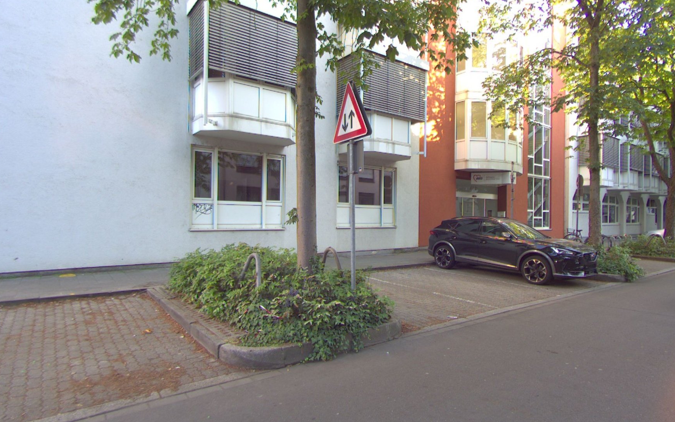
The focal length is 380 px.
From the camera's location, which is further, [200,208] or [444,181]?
[444,181]

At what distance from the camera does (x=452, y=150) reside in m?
16.8

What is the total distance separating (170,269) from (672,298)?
369 inches

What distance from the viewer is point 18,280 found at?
715cm

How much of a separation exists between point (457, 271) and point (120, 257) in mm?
8401

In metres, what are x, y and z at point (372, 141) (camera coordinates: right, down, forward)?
(1.08, -2.08, 11.97)

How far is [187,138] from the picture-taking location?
9.69 m

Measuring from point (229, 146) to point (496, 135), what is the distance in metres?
14.7

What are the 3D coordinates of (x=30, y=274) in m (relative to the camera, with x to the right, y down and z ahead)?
(-6.24, 1.24, 7.69)

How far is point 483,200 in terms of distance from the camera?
2033 centimetres

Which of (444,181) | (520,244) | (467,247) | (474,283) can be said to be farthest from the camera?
(444,181)

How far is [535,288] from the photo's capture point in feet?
27.3

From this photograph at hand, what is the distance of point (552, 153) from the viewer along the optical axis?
888 inches

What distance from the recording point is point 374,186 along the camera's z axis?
16.3 m

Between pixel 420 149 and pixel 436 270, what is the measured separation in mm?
4511

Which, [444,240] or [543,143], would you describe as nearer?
[444,240]

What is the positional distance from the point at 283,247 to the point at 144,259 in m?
4.48

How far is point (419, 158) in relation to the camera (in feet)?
50.6

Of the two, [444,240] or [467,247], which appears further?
[444,240]

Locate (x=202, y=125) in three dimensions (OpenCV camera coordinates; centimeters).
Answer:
(-325, -197, 916)

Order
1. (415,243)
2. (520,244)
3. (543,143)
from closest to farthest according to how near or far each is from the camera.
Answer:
(520,244) < (415,243) < (543,143)

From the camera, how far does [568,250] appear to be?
8.96m

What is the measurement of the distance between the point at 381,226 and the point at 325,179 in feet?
9.57
